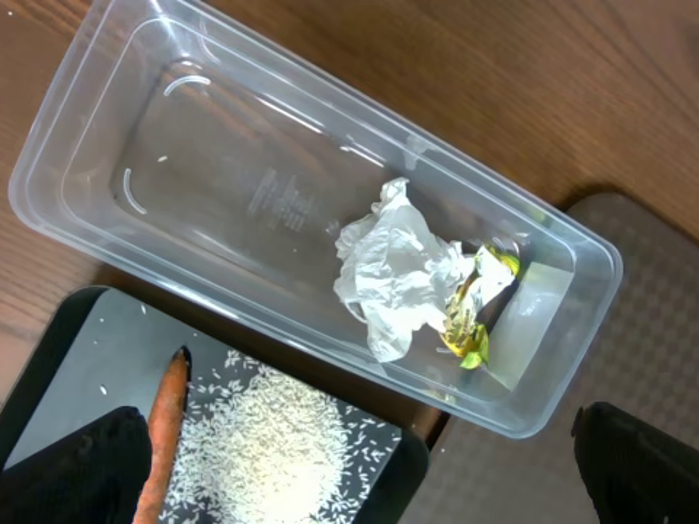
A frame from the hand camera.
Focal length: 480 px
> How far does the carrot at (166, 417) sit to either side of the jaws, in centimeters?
13.1 cm to the left
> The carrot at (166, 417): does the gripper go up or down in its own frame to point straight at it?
down
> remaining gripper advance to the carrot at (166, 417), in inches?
roughly 6.8 in
